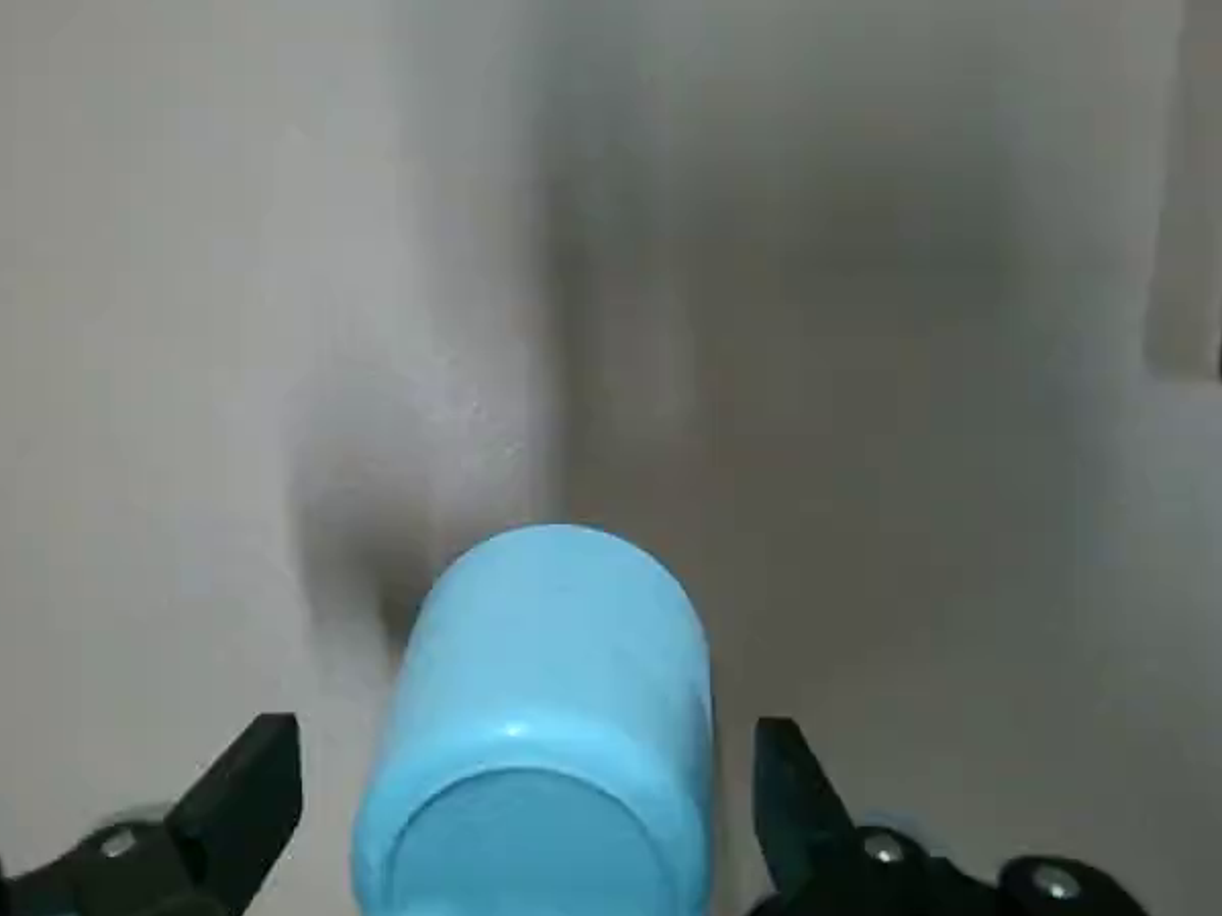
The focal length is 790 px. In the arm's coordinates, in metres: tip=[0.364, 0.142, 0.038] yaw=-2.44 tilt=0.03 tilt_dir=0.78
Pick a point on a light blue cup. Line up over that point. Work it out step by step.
Light blue cup: pixel (539, 682)
Where the gripper would land: (533, 735)
Gap right in the picture ≈ 0.005 m
Gap up in the picture ≈ 0.022 m
Picture right, in the arm's axes = (cos(yaw), sin(yaw)) = (cos(-2.44), sin(-2.44)) = (-0.764, -0.645)
Picture up, in the arm's axes = (-sin(yaw), cos(yaw)) = (0.645, -0.764)
Move = gap right * picture right + gap up * picture up = 0.005 * (-0.764, -0.645) + 0.022 * (0.645, -0.764) = (0.010, -0.020) m
Goal = tip + move = (0.364, 0.142) + (0.010, -0.020) = (0.374, 0.122) m
Length of the move = sqrt(0.010^2 + (-0.020)^2) = 0.022 m
Already lined up (within 0.02 m)? 0.022 >= 0.02, so no
